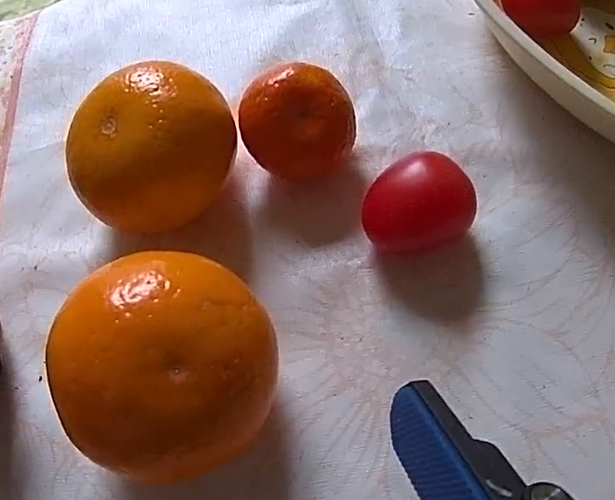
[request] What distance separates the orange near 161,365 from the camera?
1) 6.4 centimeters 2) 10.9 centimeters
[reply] 2)
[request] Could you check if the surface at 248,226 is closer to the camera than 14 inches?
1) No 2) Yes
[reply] 2)
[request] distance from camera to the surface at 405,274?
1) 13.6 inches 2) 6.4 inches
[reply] 2)
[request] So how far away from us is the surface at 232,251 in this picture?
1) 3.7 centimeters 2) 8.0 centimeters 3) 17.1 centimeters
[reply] 3)
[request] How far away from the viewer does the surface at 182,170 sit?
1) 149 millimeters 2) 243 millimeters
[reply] 1)
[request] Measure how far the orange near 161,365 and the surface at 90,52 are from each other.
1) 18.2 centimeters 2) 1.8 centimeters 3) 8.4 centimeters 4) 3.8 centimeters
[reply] 1)
